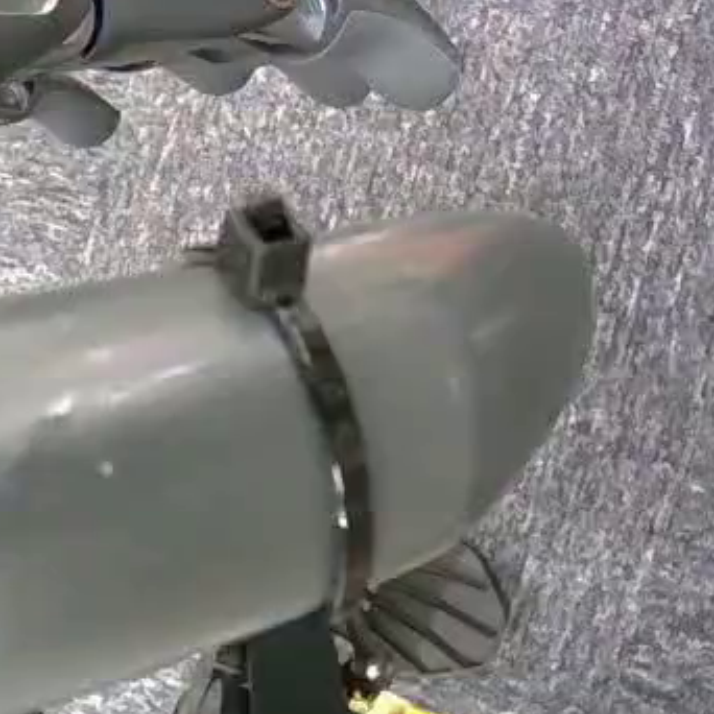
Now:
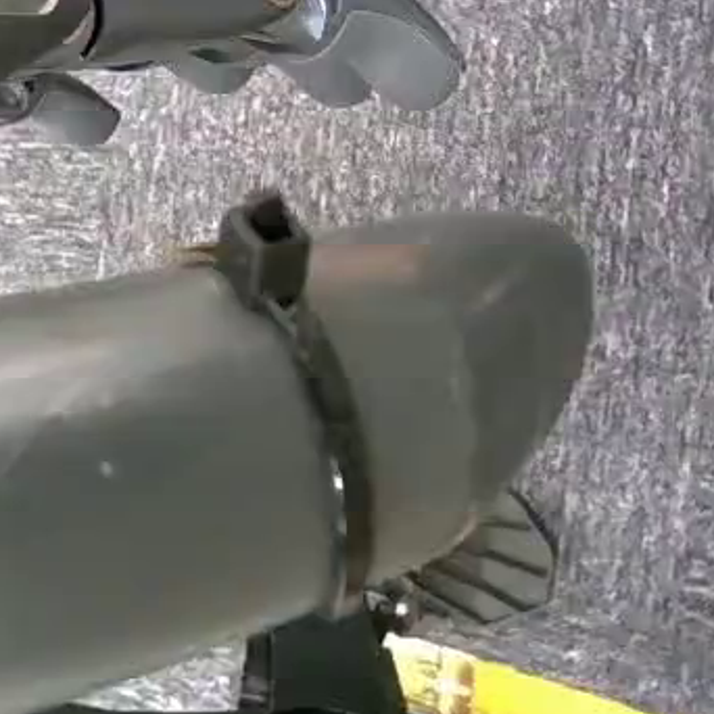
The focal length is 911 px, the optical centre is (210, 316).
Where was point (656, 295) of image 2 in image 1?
[650, 380]
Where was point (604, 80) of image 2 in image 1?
[637, 158]
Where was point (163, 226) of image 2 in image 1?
[163, 217]
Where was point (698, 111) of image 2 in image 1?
out of view
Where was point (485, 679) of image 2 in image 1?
out of view
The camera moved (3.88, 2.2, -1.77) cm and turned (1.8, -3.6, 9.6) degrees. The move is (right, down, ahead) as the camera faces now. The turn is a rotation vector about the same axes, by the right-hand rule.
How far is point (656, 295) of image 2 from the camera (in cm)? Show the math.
In image 1: (650, 380)
Lens distortion: small
With the camera's turn undone = (650, 380) rotated by (-1.8, 3.6, -9.6) degrees = (731, 329)
Disparity in x = 731 − 656 = 75 px
Pixels from centre = 731 − 210 = 521 px
Depth = (focal length × move right − pixels from centre × move ahead) ÷ disparity = (911 × 3.88 − 521 × (-1.77)) ÷ 75 = (3534.68 − (-922.17)) ÷ 75 = 4456.85 ÷ 75 = 59.4 cm
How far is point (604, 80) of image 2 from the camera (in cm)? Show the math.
In image 1: (637, 158)
Lens distortion: small
With the camera's turn undone = (637, 158) rotated by (-1.8, 3.6, -9.6) degrees = (675, 107)
Disparity in x = 675 − 604 = 71 px
Pixels from centre = 675 − 210 = 465 px
Depth = (focal length × move right − pixels from centre × move ahead) ÷ disparity = (911 × 3.88 − 465 × (-1.77)) ÷ 71 = (3534.68 − (-823.05)) ÷ 71 = 4357.73 ÷ 71 = 61.4 cm
